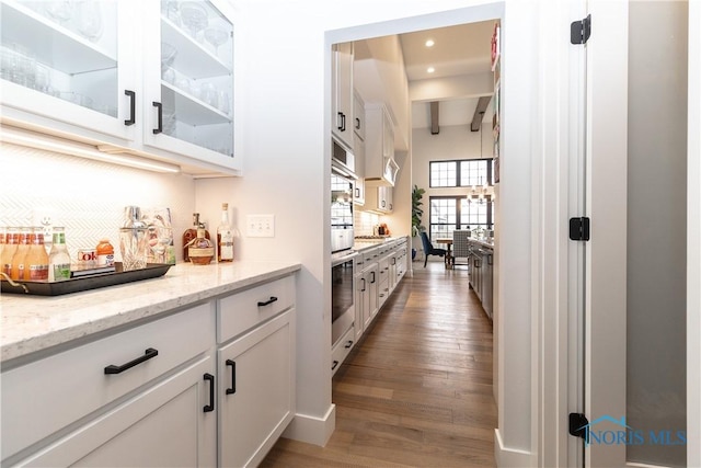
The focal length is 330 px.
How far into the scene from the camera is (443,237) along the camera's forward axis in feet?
35.0

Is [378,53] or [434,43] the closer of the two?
[378,53]

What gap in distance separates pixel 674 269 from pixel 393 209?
19.9ft

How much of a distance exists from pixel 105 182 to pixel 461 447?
2090 millimetres

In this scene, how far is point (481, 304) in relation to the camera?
14.2ft

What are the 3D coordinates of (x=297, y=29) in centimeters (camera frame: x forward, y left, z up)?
(170, 27, 106)

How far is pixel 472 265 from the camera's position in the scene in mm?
5234

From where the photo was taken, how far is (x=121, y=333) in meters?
0.78

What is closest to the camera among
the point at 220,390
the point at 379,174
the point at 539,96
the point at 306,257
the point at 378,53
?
the point at 220,390

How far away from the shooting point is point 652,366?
1245 millimetres

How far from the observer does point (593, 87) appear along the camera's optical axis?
4.05ft

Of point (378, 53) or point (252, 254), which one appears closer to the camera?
point (252, 254)

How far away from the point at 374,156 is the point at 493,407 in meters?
3.42

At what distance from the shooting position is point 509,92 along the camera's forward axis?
1.47 metres

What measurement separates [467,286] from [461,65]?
4.08 m

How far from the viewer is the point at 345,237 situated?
2.54 m

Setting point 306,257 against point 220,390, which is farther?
point 306,257

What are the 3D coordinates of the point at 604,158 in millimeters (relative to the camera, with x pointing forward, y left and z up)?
(1226, -945, 282)

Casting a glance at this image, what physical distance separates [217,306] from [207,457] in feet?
1.62

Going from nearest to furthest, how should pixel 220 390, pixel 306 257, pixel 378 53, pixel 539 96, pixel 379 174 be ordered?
pixel 220 390 → pixel 539 96 → pixel 306 257 → pixel 378 53 → pixel 379 174

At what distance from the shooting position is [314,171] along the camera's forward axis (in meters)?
1.68

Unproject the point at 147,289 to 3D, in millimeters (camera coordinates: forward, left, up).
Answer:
(1021, 631, -174)

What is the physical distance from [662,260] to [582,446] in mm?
805
